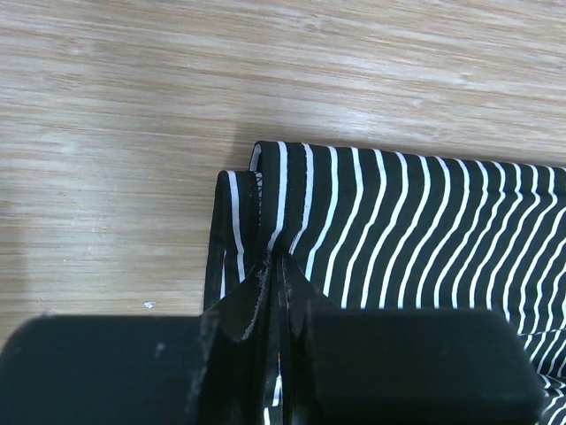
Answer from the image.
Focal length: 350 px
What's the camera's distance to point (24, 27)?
About 10.8 cm
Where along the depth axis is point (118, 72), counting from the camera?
About 11.7 cm
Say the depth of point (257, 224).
About 13.4 cm
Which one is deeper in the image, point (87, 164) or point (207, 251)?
Point (207, 251)
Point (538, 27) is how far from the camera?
About 13.8 cm
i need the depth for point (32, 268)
About 13.6 cm
